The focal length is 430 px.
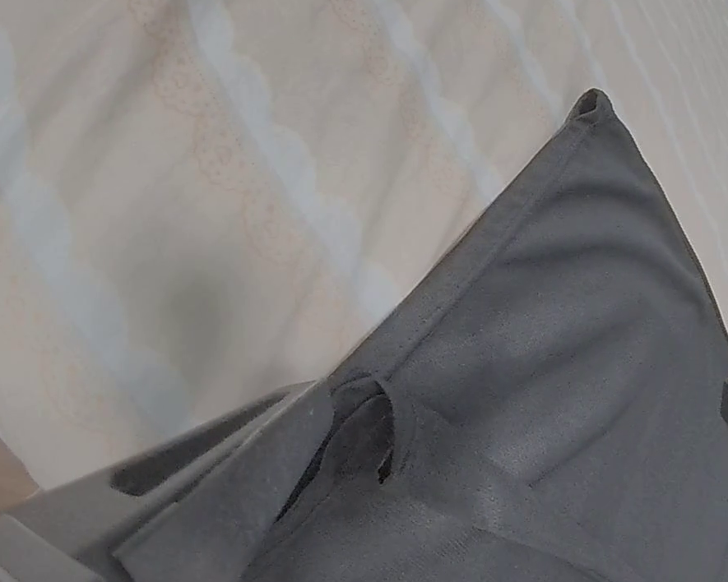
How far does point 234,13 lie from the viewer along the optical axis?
0.138 metres

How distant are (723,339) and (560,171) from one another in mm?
258

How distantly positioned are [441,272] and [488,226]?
0.033 m

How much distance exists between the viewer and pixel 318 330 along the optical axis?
0.153m

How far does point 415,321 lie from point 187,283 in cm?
7.9

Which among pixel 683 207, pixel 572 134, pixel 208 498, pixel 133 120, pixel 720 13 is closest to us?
pixel 208 498

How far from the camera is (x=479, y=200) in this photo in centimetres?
18.7

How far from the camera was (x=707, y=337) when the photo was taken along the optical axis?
0.915 ft

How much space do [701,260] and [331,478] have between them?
0.347 meters

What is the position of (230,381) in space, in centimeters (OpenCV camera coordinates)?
(-4.2, 2.8, 14.0)

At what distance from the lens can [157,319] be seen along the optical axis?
131 millimetres

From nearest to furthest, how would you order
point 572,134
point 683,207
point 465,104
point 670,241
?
1. point 465,104
2. point 572,134
3. point 670,241
4. point 683,207

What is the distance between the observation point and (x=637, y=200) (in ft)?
0.768

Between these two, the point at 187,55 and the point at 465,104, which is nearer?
the point at 187,55

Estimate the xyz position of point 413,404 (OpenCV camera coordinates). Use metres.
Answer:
(0.016, 0.040, 0.155)

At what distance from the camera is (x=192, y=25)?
0.130 metres

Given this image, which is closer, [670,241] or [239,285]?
[239,285]

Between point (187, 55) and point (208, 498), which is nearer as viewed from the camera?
point (208, 498)

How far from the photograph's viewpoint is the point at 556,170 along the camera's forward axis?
0.660ft

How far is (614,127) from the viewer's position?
0.227 metres

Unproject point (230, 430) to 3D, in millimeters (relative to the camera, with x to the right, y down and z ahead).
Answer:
(-27, 27, 87)

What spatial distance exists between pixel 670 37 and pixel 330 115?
1.357 feet

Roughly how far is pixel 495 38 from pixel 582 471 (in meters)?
0.236
